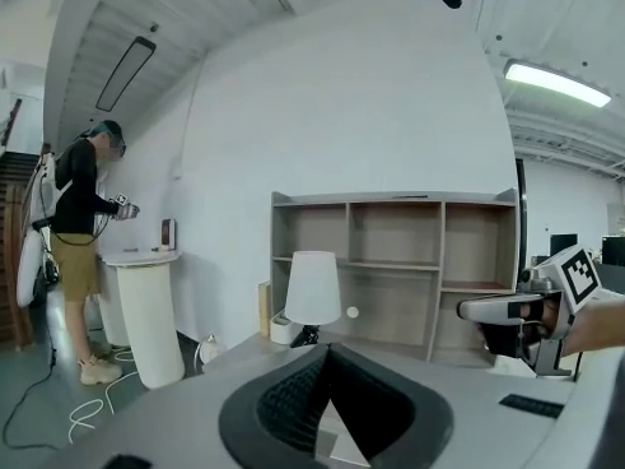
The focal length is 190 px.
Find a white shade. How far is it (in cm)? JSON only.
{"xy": [313, 293], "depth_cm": 47.7}
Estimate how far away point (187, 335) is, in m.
1.245
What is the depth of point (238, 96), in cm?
99.6
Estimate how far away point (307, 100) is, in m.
0.832
